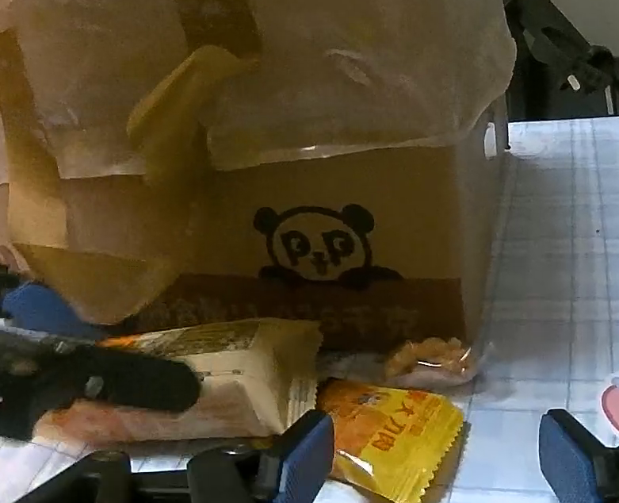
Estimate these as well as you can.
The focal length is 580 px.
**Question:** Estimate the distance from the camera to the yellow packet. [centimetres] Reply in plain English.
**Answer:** Depth: 17.5 cm.

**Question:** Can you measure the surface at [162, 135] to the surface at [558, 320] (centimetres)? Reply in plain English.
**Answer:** 17.1 cm or so.

